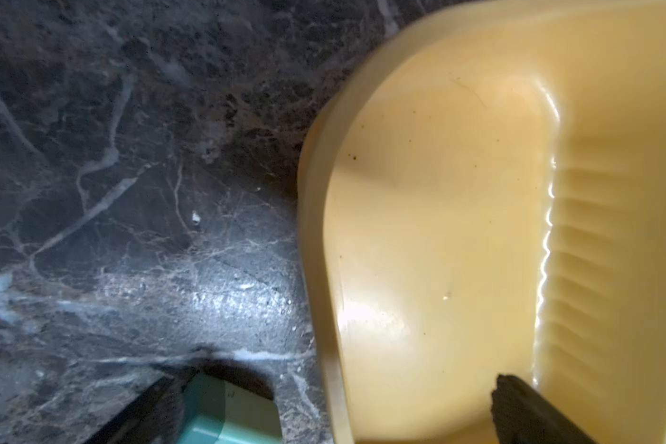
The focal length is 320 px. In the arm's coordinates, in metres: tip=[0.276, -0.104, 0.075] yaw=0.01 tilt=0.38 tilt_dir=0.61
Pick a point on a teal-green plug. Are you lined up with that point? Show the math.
Teal-green plug: at (225, 441)
Spot straight below the gripper: (333, 391)
Offset right in the image ≈ -0.034 m
Offset up in the image ≈ -0.046 m
Image right, in the arm's axes = (cos(yaw), sin(yaw)) = (cos(0.01), sin(0.01)) = (1.000, 0.010)
Image up, in the arm's axes = (-sin(yaw), cos(yaw)) = (-0.010, 1.000)
Move = offset right · image right + offset up · image up = -0.034 · (1.000, 0.010) + (-0.046) · (-0.010, 1.000) = (-0.034, -0.046) m
Target = tip + move = (0.276, -0.104) + (-0.034, -0.046) = (0.242, -0.150) m
Distance to move = √((-0.034)² + (-0.046)²) = 0.057 m
Lined up (within 0.02 m)? 0.057 ≥ 0.02, so no
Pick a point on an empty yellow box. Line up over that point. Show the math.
Empty yellow box: at (452, 229)
Spot straight below the gripper: (333, 391)
Offset right in the image ≈ 0.083 m
Offset up in the image ≈ 0.022 m
Image right, in the arm's axes = (cos(yaw), sin(yaw)) = (cos(0.01), sin(0.01)) = (1.000, 0.010)
Image up, in the arm's axes = (-sin(yaw), cos(yaw)) = (-0.010, 1.000)
Move = offset right · image right + offset up · image up = 0.083 · (1.000, 0.010) + 0.022 · (-0.010, 1.000) = (0.083, 0.023) m
Target = tip + move = (0.276, -0.104) + (0.083, 0.023) = (0.359, -0.081) m
Distance to move = √(0.083² + 0.023²) = 0.086 m
Already lined up (within 0.02 m)? 0.086 ≥ 0.02, so no
